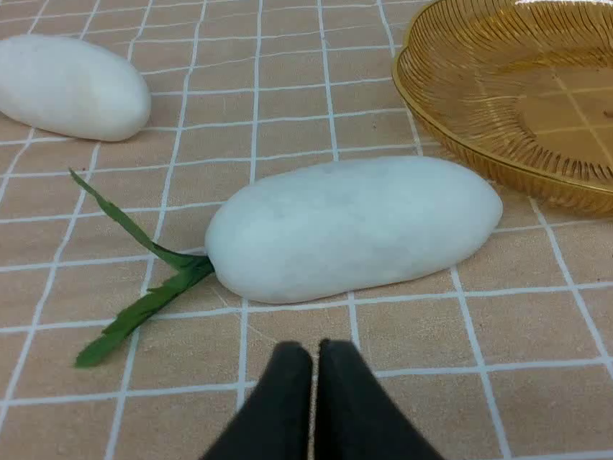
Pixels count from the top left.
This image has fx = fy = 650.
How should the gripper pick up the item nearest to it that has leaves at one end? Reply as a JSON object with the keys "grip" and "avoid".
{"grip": "close gently across the middle of the rounded body", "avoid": "pulling or pinching the leaves"}
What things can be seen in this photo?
There are two white, rounded, elongated objects, one with green leaves, an amber dish, a brown cloth with a white grid pattern, and the dark tips of a gripper.
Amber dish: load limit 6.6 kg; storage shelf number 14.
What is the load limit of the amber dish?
The load limit of the amber dish is 6.6 kg.
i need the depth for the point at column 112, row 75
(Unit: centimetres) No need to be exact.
Approximately 36 cm
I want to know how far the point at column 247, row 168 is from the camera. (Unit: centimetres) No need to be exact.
Approximately 37 cm
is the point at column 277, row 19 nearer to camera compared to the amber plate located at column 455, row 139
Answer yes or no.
No
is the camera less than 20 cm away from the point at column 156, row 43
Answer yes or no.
No
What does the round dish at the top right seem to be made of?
It seems to be made of see-through tinted plastic or glass.
